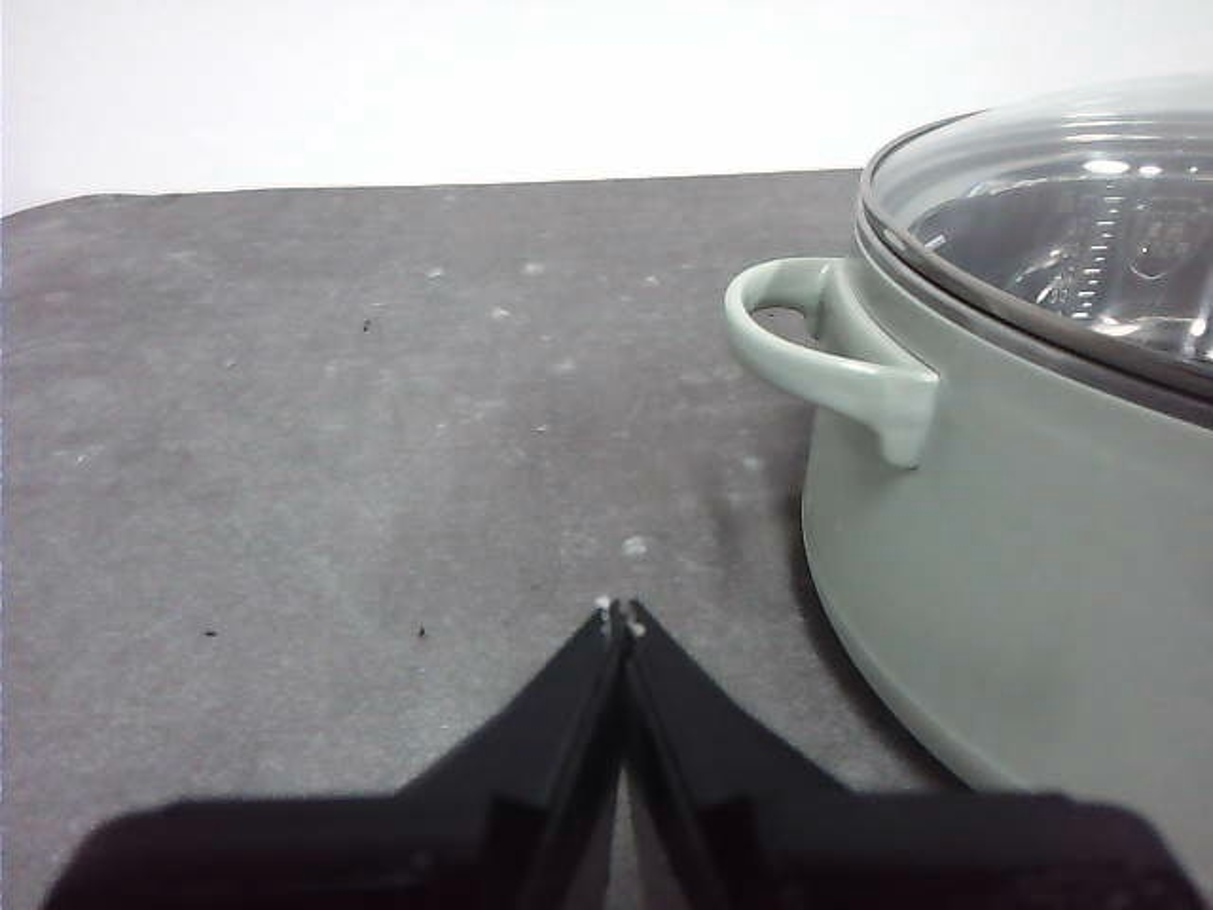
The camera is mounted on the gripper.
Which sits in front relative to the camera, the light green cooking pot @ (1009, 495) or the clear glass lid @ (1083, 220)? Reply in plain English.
The light green cooking pot is nearer.

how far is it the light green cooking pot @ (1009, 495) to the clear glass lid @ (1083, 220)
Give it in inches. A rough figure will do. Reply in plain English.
That's roughly 7 in.

